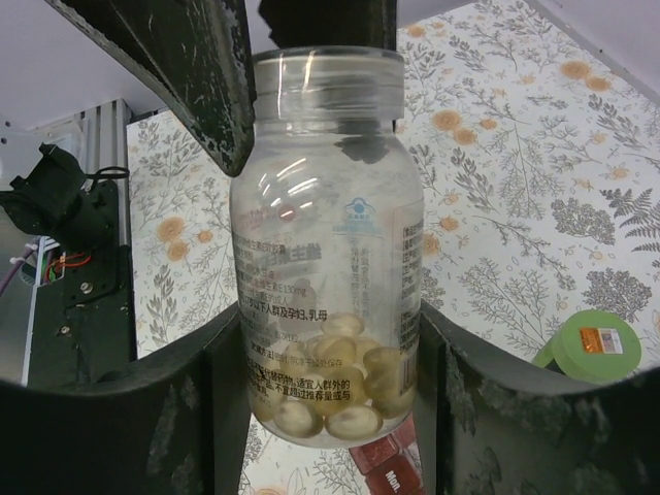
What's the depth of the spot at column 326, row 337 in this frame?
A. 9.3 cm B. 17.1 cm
A. 9.3 cm
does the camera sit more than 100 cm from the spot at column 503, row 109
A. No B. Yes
A. No
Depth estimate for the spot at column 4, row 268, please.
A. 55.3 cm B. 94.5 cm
A. 55.3 cm
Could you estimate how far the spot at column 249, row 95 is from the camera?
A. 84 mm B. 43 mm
A. 84 mm
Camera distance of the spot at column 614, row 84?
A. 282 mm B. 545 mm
B. 545 mm
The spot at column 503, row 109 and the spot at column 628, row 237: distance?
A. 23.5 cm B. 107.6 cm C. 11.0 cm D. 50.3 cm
A. 23.5 cm
